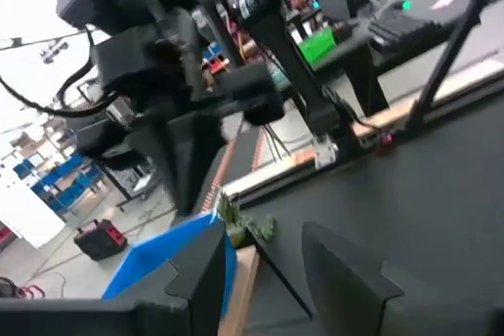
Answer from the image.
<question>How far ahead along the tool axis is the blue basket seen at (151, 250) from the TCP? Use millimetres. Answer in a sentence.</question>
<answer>The remaining forward travel before the fingers are even with the blue basket seen at (151, 250) is 274 millimetres.</answer>
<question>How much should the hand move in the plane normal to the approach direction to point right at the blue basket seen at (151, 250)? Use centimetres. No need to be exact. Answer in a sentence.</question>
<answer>The gripper should go 13 centimetres to the left and 18 centimetres down.</answer>
